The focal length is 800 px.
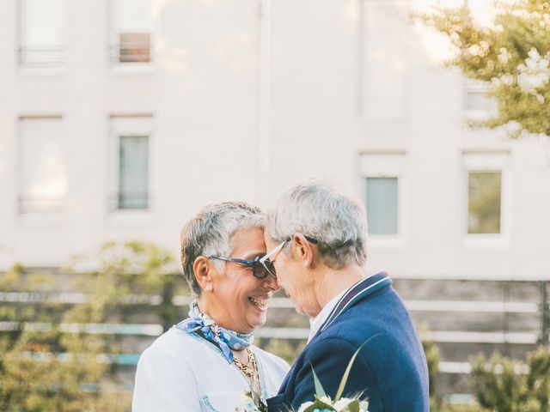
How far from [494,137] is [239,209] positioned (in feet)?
32.1

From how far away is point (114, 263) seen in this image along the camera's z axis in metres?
9.16

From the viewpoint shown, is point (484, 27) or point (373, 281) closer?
point (373, 281)

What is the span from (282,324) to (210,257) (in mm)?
6753

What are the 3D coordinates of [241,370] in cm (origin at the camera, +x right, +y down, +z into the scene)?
(-10, 47, 229)

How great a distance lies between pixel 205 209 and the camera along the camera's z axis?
233 cm

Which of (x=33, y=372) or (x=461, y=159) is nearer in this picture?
(x=33, y=372)

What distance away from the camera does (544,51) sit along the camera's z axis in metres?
3.66

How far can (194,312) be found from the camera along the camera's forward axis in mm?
2334

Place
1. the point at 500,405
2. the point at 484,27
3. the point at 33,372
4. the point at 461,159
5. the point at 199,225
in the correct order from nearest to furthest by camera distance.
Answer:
1. the point at 199,225
2. the point at 484,27
3. the point at 500,405
4. the point at 33,372
5. the point at 461,159

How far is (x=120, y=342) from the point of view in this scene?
9.03m

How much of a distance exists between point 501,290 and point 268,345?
286cm

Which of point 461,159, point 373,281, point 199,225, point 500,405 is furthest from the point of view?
point 461,159

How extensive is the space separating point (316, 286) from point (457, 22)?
94.5 inches

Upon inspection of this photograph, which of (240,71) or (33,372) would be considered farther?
(240,71)

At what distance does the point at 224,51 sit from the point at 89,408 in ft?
19.6

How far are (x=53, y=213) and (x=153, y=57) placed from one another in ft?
9.69

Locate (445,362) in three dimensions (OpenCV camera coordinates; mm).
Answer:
(2001, 1839, 9383)

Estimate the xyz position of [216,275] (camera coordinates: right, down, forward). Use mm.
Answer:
(-167, 199, 2305)

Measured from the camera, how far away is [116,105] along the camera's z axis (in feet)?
40.5

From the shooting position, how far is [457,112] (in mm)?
11594

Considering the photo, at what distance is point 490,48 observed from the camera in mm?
4000

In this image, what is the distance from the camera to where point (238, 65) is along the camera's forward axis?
39.9 feet
